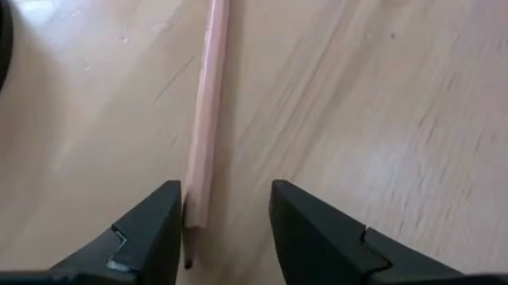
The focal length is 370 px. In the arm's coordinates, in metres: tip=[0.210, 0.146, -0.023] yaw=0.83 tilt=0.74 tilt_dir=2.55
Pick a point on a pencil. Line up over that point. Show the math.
Pencil: pixel (198, 183)
Spot straight below the gripper: (233, 200)
Error right in the image ~ -0.009 m
Error up in the image ~ 0.004 m
Image right, in the arm's axes = (cos(yaw), sin(yaw)) = (cos(0.83), sin(0.83)) = (0.675, 0.738)
Image up, in the arm's axes = (-sin(yaw), cos(yaw)) = (-0.738, 0.675)
Move = error right * image right + error up * image up = -0.009 * (0.675, 0.738) + 0.004 * (-0.738, 0.675) = (-0.009, -0.004) m
Target = tip + move = (0.210, 0.146) + (-0.009, -0.004) = (0.201, 0.142) m
Length of the move = sqrt((-0.009)**2 + (-0.004)**2) = 0.010 m
Lined up before moving (within 0.02 m)? 0.010 < 0.02, so yes
